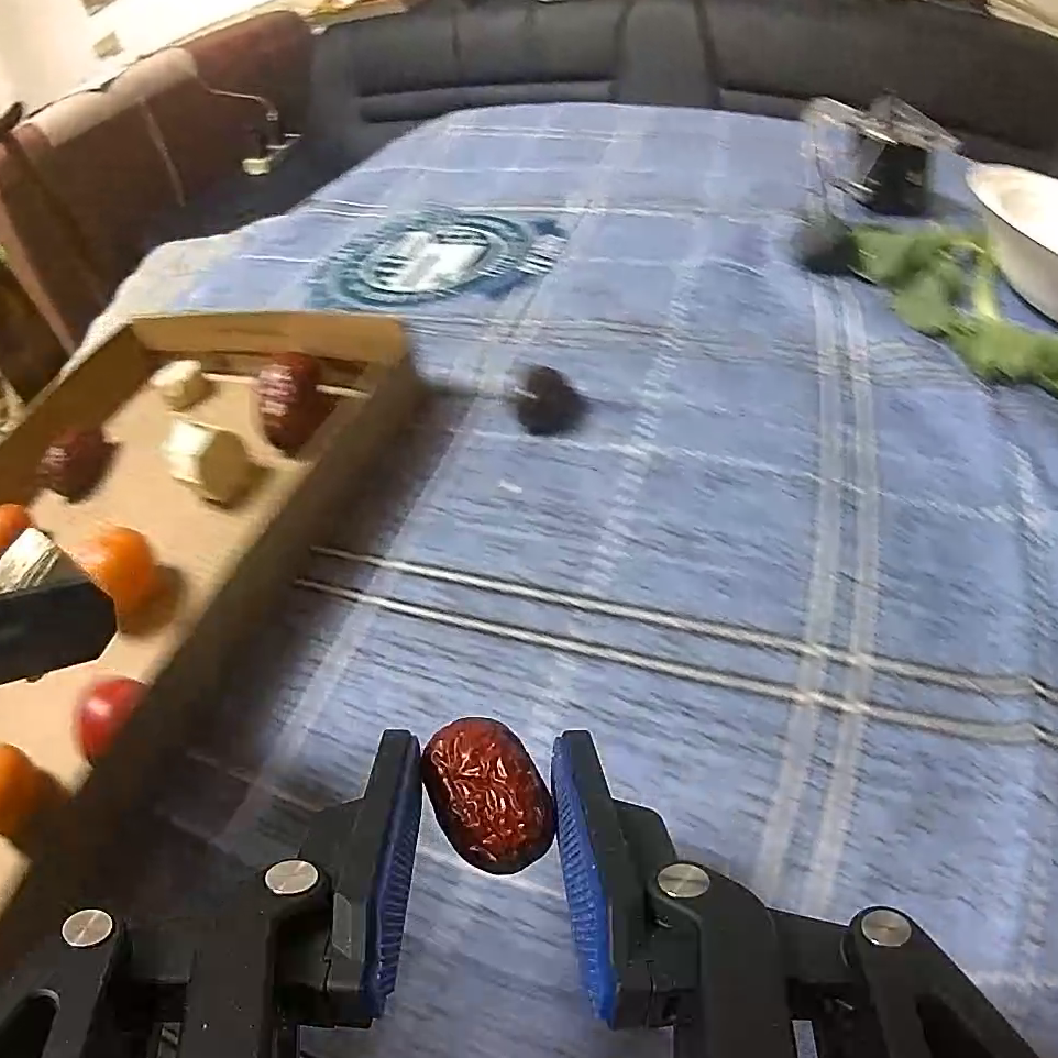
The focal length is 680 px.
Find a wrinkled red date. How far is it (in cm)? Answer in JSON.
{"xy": [492, 802], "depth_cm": 10.9}
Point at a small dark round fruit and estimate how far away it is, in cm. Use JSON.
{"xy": [547, 405], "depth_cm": 24.7}
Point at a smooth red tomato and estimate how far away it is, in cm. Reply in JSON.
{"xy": [107, 703], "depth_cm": 18.1}
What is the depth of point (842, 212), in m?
0.334
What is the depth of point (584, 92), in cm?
102.1
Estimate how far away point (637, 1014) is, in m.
0.064
